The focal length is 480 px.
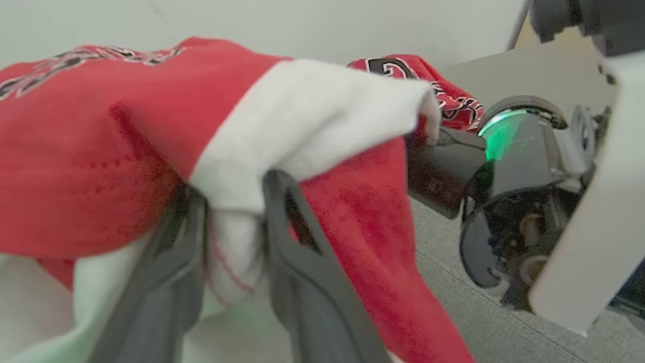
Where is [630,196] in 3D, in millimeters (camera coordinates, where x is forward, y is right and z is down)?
(145, 82, 4)

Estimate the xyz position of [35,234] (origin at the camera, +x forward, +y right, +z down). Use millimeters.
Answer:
(82, -54, 10)

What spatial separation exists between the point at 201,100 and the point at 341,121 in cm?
3.2

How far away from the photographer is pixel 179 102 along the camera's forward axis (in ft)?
0.29

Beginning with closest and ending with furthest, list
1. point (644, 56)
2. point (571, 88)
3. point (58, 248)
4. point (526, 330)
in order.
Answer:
point (58, 248) → point (644, 56) → point (526, 330) → point (571, 88)

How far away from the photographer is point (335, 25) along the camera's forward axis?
1.00 m

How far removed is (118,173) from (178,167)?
12mm

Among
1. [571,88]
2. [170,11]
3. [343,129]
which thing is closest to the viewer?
[343,129]

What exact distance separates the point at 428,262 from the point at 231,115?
0.42 metres

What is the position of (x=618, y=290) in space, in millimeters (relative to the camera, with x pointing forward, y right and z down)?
(171, 92, 34)

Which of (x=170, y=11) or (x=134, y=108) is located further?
(x=170, y=11)

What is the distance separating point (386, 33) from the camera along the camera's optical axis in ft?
3.77

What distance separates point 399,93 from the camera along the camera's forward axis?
11.3cm

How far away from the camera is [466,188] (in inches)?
7.65

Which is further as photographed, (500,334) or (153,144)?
(500,334)

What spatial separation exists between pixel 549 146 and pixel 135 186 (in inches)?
5.76

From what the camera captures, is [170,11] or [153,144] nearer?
[153,144]

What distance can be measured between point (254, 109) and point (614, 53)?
12.1cm

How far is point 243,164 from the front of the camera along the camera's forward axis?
0.09m

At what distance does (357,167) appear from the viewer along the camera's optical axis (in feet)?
0.37

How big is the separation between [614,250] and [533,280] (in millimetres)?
24

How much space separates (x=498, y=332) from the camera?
44.8 centimetres

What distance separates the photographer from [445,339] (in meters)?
0.12
